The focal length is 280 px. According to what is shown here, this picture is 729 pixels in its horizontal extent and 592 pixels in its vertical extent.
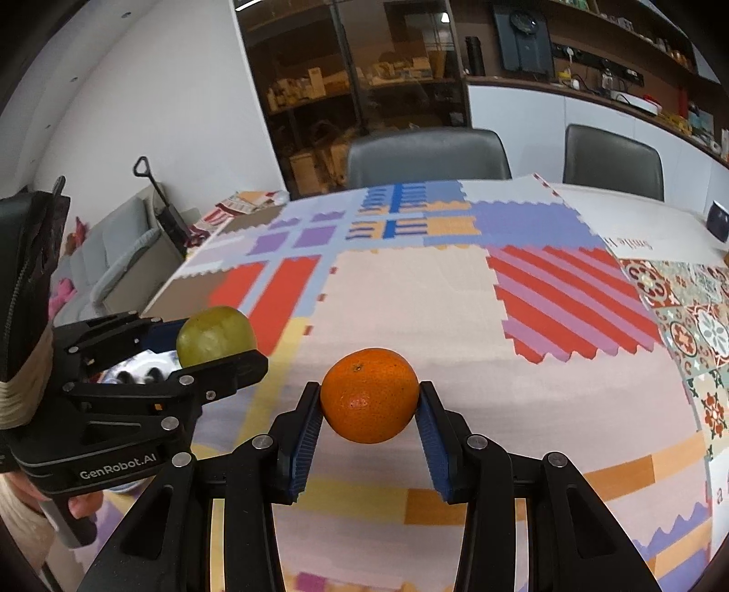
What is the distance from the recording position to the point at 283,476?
0.221 ft

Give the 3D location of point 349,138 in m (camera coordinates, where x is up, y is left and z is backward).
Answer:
(0.812, 0.089, -1.118)

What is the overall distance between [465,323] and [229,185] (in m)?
1.81

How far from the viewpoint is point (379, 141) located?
1.818ft

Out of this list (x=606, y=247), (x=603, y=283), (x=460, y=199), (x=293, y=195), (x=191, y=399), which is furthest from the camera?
(x=293, y=195)

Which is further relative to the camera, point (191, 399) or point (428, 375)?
point (428, 375)

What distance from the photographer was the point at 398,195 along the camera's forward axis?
19.68 inches

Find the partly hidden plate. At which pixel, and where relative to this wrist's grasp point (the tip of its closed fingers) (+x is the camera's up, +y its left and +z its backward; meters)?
(137, 369), offset (-0.037, 0.310, -0.146)

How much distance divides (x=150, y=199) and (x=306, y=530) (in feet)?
7.49

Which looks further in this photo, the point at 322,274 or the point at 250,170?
the point at 250,170

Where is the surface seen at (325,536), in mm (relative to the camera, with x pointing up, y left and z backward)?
(-143, 28, -137)

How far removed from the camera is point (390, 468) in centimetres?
16.8

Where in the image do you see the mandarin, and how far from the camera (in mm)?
[369,394], 96 mm

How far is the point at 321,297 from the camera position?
1.022 ft

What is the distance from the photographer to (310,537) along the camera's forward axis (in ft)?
0.45

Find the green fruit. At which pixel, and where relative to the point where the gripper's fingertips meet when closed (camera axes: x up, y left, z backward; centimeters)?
[215, 335], offset (2.5, 8.1, -0.2)

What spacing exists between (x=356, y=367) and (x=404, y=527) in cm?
11.9

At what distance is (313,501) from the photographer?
0.517 feet

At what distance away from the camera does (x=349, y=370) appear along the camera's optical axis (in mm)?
105

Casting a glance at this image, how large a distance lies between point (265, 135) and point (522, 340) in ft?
4.22
